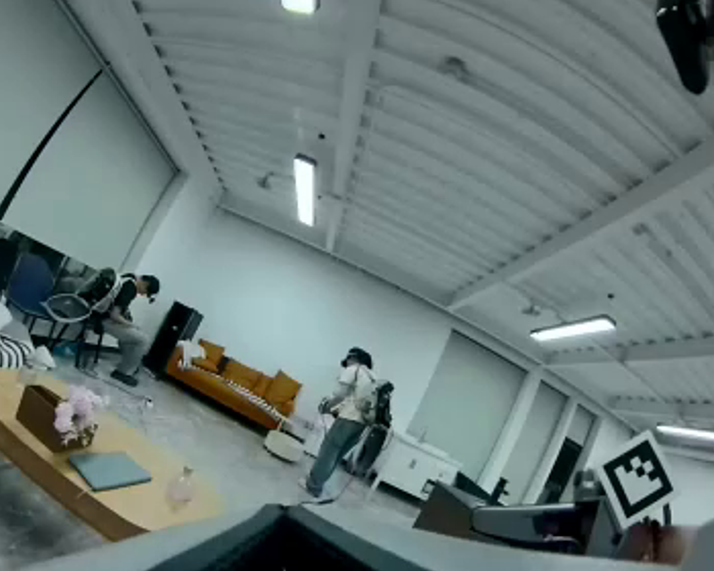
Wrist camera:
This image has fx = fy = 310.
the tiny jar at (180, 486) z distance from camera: 0.7 meters.
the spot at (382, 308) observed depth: 4.7 meters.
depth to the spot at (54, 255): 2.2 meters.
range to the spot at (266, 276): 4.5 meters.
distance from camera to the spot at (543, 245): 2.7 meters.
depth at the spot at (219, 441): 2.4 meters.
